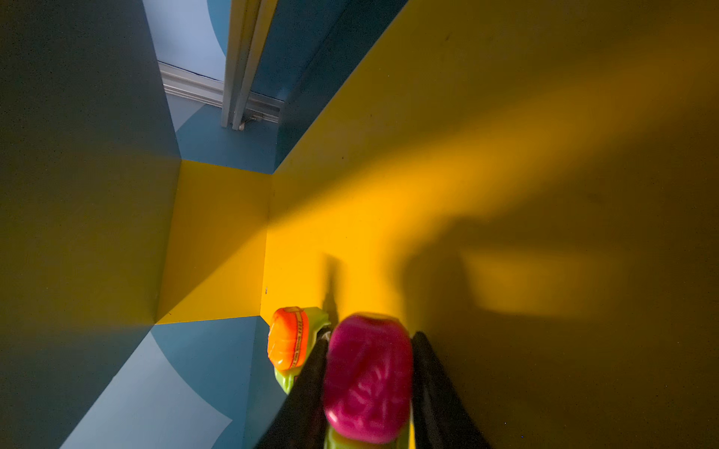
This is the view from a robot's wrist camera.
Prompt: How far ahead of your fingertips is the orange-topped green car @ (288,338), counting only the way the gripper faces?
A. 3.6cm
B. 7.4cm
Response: A

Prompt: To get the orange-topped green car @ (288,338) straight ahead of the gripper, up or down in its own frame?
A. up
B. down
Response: B

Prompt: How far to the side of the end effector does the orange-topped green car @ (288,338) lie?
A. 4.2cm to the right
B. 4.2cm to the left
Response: B

